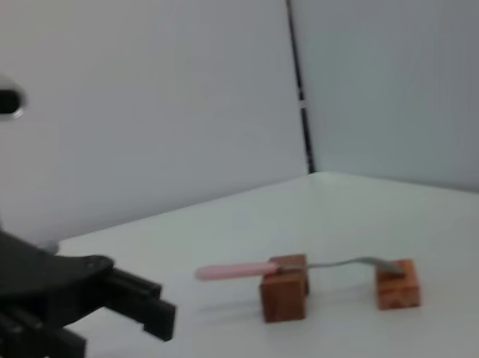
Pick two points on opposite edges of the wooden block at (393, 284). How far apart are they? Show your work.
Real size: about 2.9 cm
Edge pixels: (376, 286), (418, 282)
Size in the image = sqrt((418 - 376)^2 + (286 - 282)^2) = 42 px
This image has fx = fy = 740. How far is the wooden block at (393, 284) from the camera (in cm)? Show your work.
Distance = focal length * real size / size in the image = 740 * 2.9 / 42 = 51.1 cm
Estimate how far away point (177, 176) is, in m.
0.942
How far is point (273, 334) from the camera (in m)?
0.509
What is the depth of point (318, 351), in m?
0.473
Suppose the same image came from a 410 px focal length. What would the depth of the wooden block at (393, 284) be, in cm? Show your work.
Distance = focal length * real size / size in the image = 410 * 2.9 / 42 = 28.3 cm
